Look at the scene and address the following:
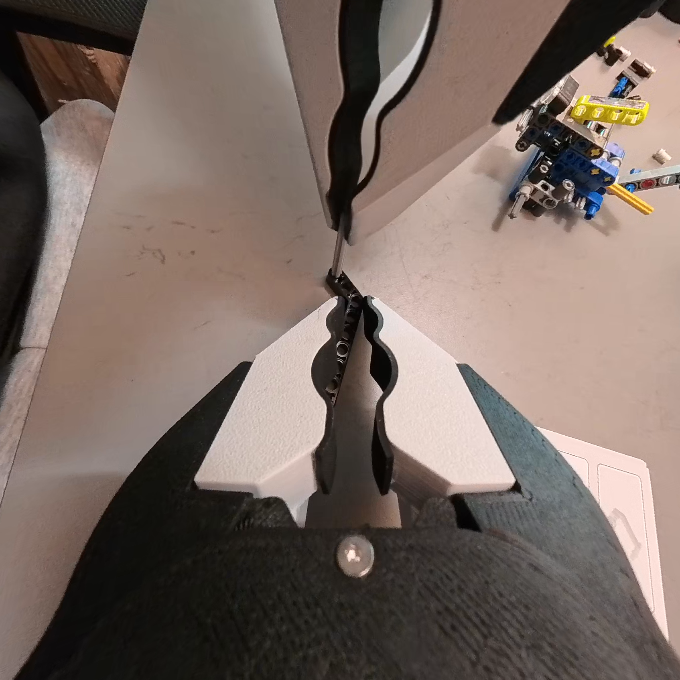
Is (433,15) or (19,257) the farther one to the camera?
(19,257)

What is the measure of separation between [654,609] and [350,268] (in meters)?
0.21

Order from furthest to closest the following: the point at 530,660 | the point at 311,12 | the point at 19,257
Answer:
the point at 19,257, the point at 311,12, the point at 530,660

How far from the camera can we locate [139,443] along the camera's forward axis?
0.424ft

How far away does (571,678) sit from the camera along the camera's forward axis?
0.128ft

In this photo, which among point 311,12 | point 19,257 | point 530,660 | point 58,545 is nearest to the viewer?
point 530,660

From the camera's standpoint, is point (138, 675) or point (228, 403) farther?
point (228, 403)

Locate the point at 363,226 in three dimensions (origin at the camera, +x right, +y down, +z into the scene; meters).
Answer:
(0.008, -0.039, 0.108)

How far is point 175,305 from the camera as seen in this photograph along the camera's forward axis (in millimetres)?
144

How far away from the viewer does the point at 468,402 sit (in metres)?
0.08

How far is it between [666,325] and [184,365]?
26.6 centimetres

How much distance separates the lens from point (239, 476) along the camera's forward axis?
6.6 cm

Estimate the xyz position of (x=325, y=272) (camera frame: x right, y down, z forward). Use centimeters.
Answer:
(-0.7, -3.4, 15.9)

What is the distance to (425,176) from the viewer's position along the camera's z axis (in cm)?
8.3

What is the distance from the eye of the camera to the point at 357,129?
9.5cm

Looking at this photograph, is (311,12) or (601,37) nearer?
(601,37)

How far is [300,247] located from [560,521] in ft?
0.47

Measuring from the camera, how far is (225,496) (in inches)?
2.50

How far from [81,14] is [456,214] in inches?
10.83

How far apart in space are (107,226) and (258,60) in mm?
129

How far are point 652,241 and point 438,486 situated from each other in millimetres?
248

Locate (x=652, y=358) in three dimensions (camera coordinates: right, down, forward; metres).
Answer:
(0.179, 0.010, 0.178)

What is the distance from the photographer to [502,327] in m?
0.17
